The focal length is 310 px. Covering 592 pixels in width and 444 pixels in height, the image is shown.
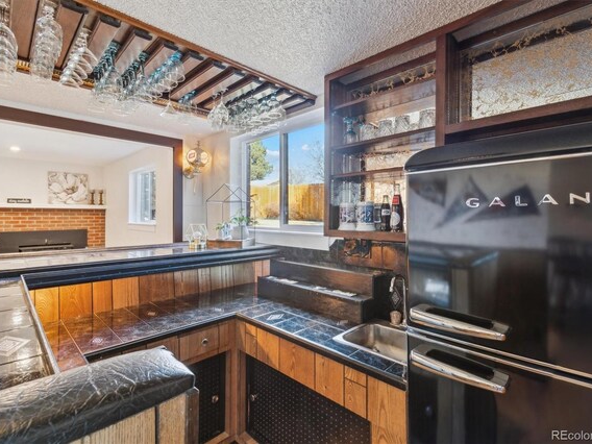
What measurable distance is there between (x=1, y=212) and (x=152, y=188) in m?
2.64

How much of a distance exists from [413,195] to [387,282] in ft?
2.73

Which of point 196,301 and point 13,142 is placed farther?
point 13,142

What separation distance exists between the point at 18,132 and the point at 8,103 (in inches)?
64.9

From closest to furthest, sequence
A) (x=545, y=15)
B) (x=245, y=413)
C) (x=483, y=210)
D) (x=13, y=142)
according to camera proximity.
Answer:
1. (x=483, y=210)
2. (x=545, y=15)
3. (x=245, y=413)
4. (x=13, y=142)

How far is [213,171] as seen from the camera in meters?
3.25

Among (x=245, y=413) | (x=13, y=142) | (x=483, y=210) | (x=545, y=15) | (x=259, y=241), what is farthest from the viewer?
(x=13, y=142)

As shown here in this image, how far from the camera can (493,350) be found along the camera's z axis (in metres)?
0.96

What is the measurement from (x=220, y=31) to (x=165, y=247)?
5.77 feet

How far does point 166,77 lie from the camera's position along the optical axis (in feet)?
5.61

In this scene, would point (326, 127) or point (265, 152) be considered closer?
point (326, 127)

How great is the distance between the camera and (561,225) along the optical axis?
0.87m

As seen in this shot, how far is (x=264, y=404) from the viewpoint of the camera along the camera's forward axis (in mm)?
1868

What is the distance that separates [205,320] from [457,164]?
4.78 ft

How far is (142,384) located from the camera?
1.23 feet

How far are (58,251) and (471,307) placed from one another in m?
2.55

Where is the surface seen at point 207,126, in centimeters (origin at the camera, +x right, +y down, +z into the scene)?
(-85, -92, 294)

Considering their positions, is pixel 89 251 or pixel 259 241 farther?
pixel 259 241

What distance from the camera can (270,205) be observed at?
9.37ft

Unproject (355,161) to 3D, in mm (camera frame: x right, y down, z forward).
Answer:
(392, -402, 2048)

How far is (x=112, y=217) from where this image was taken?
5338 mm

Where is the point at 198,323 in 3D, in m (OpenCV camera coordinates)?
(-0.54, 0.56, 1.67)

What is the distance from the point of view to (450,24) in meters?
1.42
